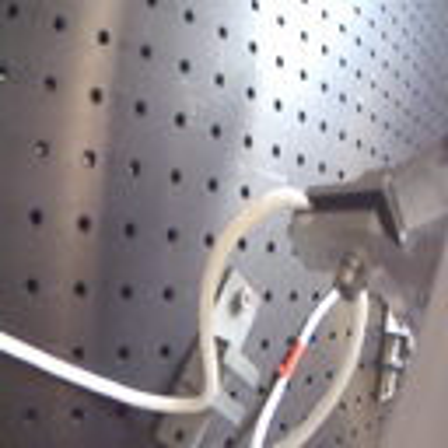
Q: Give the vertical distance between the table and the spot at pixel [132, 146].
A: About 0.0 cm
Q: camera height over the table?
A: About 18.1 cm
